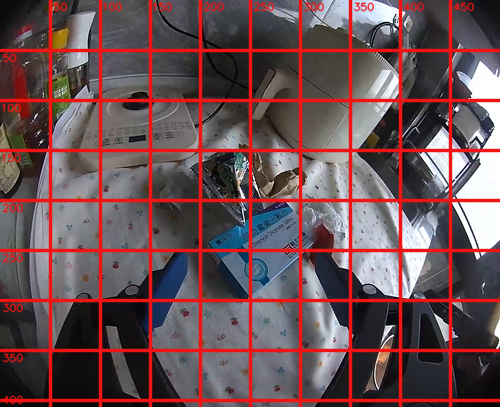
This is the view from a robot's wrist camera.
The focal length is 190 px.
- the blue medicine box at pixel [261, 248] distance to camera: 0.18 meters
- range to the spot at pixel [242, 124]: 0.35 meters
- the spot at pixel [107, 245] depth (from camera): 0.15 meters
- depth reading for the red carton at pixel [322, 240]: 0.21 meters
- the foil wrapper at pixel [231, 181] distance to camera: 0.18 meters
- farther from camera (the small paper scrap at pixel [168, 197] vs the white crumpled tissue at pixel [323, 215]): the white crumpled tissue
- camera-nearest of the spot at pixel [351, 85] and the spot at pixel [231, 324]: the spot at pixel [231, 324]
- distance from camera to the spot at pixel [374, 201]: 0.37 meters
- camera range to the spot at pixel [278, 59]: 0.38 meters
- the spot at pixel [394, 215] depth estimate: 0.35 meters
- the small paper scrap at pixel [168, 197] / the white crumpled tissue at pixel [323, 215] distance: 0.20 meters
